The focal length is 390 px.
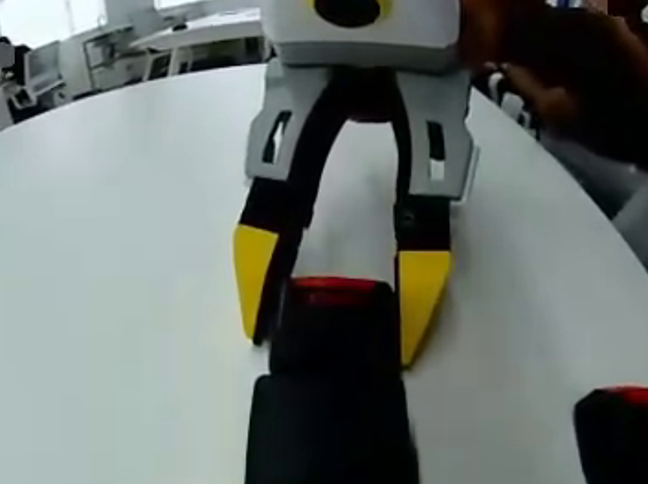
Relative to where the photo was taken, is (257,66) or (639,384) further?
(257,66)

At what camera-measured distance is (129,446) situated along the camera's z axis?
12.5cm

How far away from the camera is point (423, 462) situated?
0.122 meters

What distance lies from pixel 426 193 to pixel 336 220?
9.6 cm

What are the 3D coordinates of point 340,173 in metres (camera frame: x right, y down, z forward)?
(0.012, -0.053, 0.291)

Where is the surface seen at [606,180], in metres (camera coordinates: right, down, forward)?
(0.572, -0.163, 0.642)

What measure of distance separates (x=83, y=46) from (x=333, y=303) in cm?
425.9

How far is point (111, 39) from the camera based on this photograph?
10.255 ft

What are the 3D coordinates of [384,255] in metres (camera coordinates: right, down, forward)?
(0.034, 0.007, 0.214)

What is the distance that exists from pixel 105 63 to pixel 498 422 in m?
4.296

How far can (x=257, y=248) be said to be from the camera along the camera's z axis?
16.0cm

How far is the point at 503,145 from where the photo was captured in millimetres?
353

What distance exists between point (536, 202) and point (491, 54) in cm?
14.1

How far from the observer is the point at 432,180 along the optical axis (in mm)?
152

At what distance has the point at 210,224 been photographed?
0.241 meters

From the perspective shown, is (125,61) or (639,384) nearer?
(639,384)

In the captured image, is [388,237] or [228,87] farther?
[228,87]

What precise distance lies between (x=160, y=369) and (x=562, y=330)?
0.654 ft

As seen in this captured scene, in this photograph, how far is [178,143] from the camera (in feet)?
1.168

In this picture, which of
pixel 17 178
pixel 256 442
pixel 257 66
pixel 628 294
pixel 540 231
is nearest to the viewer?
pixel 256 442

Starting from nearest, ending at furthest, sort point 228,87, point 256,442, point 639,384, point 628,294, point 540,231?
point 256,442, point 639,384, point 628,294, point 540,231, point 228,87

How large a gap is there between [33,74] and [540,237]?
403.7 cm

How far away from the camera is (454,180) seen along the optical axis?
5.95 inches
